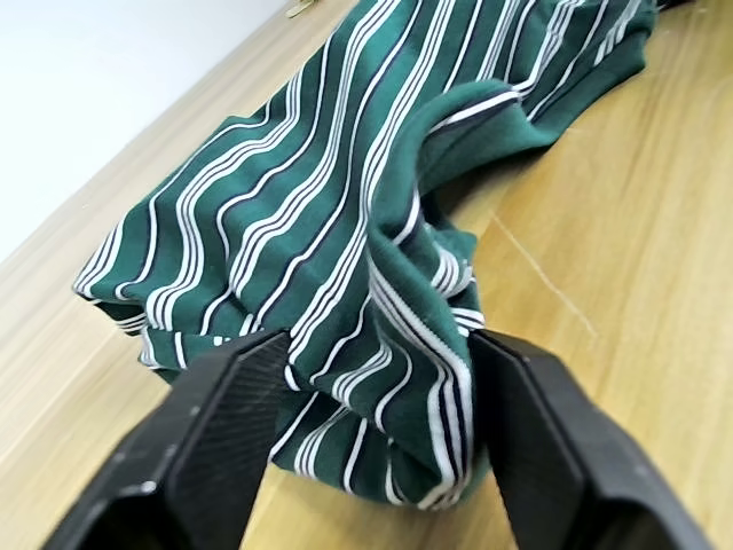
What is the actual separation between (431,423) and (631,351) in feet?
0.235

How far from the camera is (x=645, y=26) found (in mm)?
167

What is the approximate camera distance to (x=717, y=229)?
11.3cm

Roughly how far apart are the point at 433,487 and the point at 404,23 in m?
0.203

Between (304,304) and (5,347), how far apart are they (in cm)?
35.1

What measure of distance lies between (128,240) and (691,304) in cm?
23.8

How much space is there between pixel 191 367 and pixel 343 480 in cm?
6.3

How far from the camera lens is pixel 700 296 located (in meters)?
0.105

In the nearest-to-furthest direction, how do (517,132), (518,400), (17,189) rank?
(518,400) → (517,132) → (17,189)

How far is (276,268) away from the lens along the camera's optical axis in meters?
0.163

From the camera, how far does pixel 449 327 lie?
0.077m

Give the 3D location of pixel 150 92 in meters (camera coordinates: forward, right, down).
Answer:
(0.591, -0.377, -0.349)

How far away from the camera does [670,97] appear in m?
0.150

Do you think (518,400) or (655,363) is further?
(655,363)

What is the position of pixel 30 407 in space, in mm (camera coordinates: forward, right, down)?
(235, -234, 76)

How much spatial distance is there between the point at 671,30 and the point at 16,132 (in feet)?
2.386

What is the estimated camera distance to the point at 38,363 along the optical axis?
0.267 meters

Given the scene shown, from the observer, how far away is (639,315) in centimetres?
10.9

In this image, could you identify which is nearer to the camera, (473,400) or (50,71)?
(473,400)

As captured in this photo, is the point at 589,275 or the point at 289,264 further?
the point at 289,264

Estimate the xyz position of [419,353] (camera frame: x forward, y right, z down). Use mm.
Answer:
(82, 11, 13)

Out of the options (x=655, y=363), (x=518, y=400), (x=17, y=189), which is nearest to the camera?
(x=518, y=400)

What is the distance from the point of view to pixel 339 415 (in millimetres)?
121
